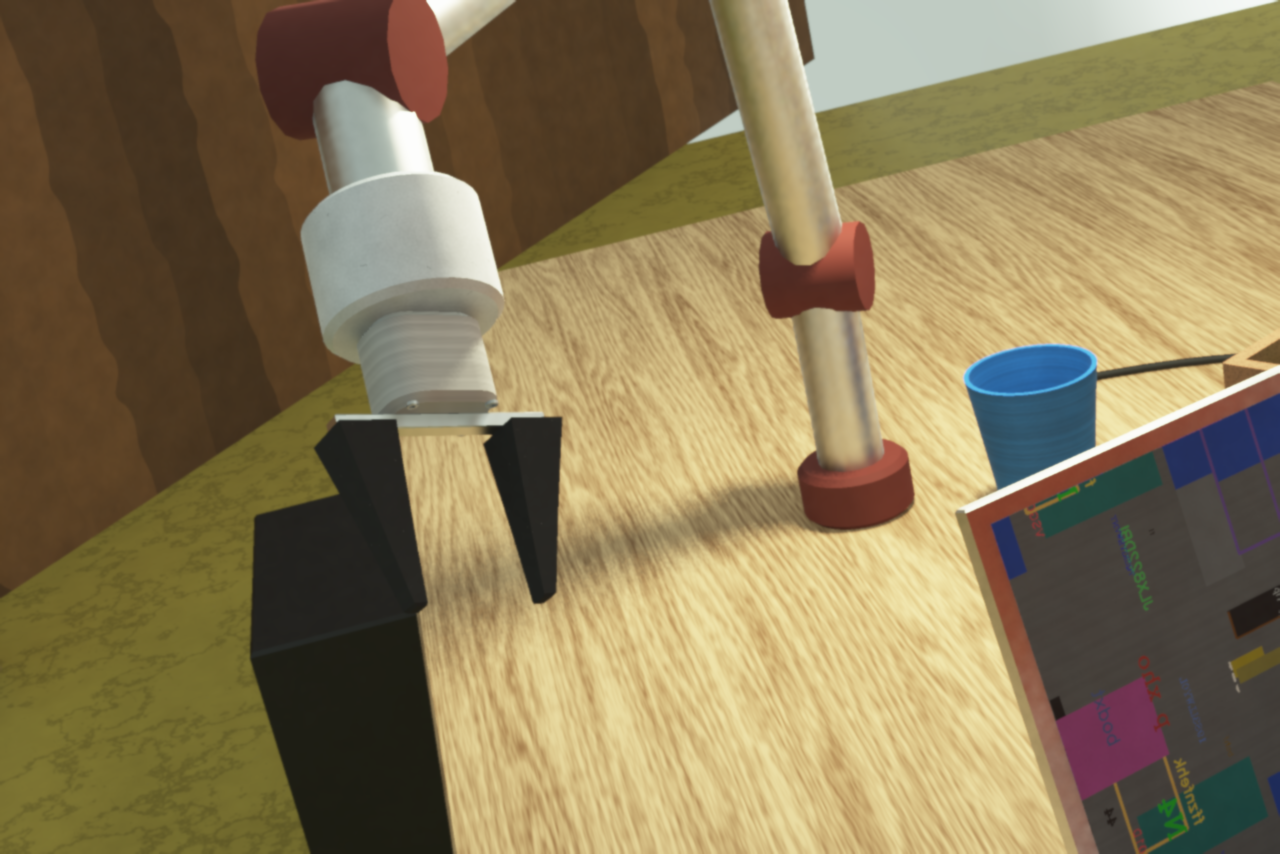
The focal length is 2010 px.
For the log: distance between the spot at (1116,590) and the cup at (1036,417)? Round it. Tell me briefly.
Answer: Approximately 0.4 meters.
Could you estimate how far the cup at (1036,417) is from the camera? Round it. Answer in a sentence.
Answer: I'd say 1.2 meters.
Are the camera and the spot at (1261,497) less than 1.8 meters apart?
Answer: yes
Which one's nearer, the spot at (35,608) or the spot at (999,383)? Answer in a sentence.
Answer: The spot at (999,383) is closest.
